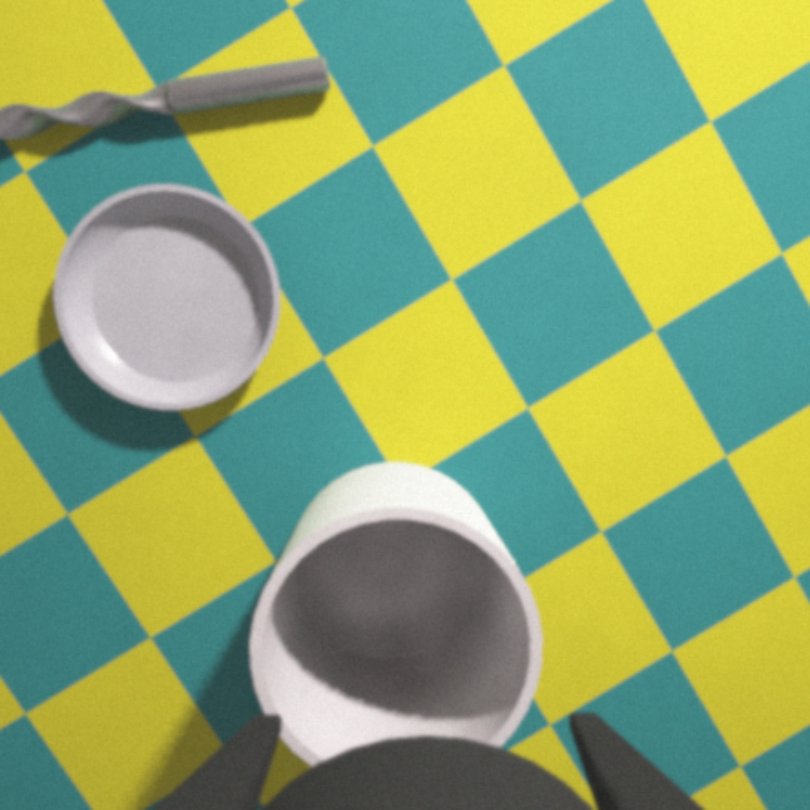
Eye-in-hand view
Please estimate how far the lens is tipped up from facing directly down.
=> 4 degrees
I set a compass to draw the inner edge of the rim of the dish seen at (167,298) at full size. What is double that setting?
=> 7 centimeters
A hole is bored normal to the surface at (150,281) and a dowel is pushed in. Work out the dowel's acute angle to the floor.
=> 90 degrees
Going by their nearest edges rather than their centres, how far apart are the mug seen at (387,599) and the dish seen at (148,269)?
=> 4 centimeters
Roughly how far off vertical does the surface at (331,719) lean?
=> 0 degrees
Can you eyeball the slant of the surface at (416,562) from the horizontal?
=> 0 degrees
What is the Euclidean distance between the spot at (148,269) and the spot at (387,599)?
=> 14 centimeters
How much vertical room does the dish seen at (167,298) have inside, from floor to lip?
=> 1 centimeter
